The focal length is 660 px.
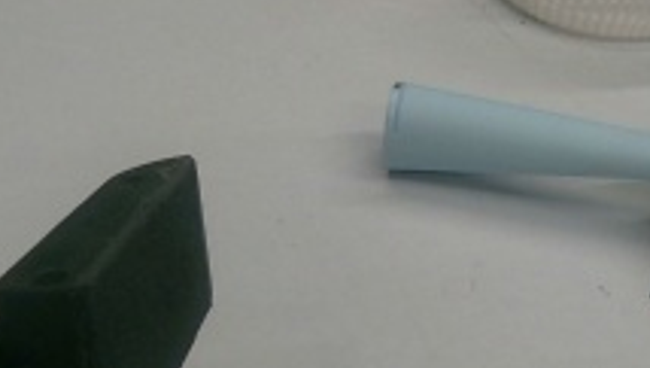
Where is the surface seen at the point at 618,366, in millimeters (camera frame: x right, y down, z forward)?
(83, 52, 175)

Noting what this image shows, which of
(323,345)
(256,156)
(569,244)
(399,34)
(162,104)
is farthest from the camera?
(399,34)

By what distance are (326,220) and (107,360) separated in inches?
5.65

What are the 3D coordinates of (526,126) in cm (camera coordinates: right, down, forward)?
(6.9, -2.0, 21.9)

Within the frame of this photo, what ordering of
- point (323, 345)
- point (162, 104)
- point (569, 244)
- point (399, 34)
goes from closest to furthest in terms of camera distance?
point (323, 345) < point (569, 244) < point (162, 104) < point (399, 34)

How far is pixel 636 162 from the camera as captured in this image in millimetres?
210

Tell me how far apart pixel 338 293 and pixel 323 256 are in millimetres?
16

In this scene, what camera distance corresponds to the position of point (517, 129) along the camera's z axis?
220 mm

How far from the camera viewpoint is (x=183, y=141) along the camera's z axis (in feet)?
0.811

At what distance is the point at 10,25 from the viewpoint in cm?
30.4

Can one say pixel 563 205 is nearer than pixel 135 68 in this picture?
Yes

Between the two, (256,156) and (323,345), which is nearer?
(323,345)

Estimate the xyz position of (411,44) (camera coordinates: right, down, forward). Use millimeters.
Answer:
(43, -67, 325)

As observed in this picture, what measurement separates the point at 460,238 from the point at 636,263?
0.198 feet

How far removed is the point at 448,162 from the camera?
0.743 ft

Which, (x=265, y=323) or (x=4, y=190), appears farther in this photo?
(x=4, y=190)

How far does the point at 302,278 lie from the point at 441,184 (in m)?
0.070

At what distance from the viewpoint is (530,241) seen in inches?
8.47

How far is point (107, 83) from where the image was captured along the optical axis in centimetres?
27.4

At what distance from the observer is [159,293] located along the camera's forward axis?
9.2cm

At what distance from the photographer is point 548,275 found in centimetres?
20.3

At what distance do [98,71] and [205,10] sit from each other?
2.91 inches

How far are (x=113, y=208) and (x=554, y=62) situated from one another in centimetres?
27.9
